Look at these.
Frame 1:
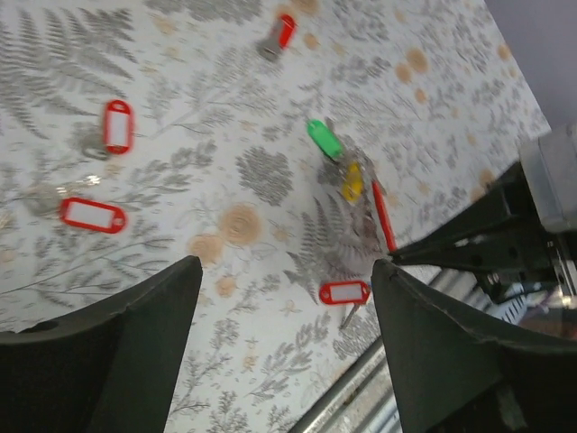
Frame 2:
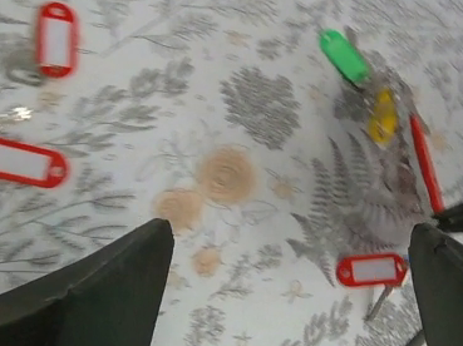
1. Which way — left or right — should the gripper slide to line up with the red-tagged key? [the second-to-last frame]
Left.
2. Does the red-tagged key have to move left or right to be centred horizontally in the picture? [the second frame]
Right.
